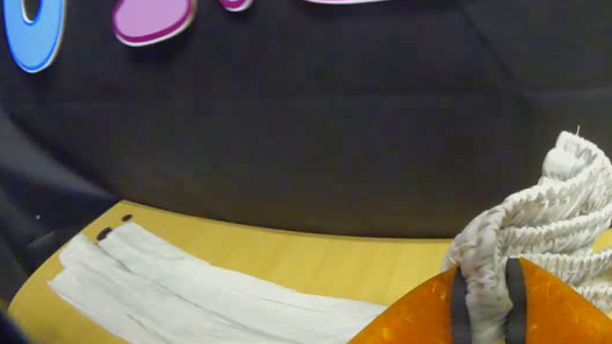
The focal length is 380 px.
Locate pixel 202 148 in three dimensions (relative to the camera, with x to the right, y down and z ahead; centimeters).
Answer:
(-15.1, -2.9, 52.3)

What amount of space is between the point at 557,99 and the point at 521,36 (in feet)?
0.27

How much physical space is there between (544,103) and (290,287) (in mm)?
362

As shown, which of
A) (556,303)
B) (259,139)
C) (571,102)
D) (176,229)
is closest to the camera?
(556,303)

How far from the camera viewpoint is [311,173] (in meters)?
0.47

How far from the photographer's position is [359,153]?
0.42m

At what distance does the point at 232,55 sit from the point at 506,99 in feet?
0.99

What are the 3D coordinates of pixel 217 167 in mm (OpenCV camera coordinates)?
(-129, -2, 531)

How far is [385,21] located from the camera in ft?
1.00

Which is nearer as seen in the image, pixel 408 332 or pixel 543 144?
pixel 408 332

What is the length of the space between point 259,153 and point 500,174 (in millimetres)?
294

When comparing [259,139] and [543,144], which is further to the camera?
[259,139]

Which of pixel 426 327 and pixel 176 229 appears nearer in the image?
pixel 426 327

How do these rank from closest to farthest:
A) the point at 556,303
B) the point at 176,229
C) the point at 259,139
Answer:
the point at 556,303 < the point at 259,139 < the point at 176,229

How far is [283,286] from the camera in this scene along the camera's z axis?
430mm

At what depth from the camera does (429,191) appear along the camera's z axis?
0.42m

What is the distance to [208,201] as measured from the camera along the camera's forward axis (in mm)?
591

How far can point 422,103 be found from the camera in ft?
1.14

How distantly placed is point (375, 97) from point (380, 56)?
49mm

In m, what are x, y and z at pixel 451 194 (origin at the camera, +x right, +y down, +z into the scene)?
(0.166, 0.032, 0.408)

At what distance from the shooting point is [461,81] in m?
0.32

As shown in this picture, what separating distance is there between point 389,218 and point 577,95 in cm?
28.4

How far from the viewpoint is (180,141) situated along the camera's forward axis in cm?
53.5
